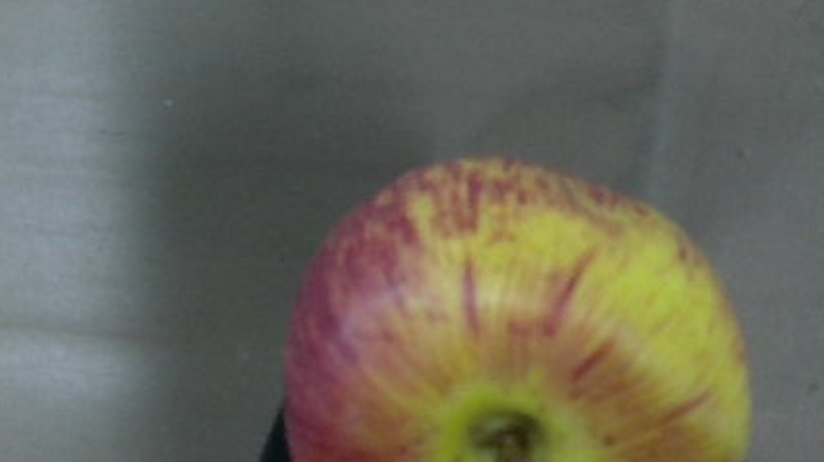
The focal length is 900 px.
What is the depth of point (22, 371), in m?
0.205
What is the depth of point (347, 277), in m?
0.121
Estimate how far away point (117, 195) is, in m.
0.196
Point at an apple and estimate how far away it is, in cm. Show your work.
Position in the image: (517, 375)
Edges: (287, 385), (747, 385)
Size in pixels = 747 - 287 = 460 px
Actual size ≈ 6.1 cm
Depth = focal length * actual size / size in pixels = 900 * 6.1 / 460 = 11.9 cm
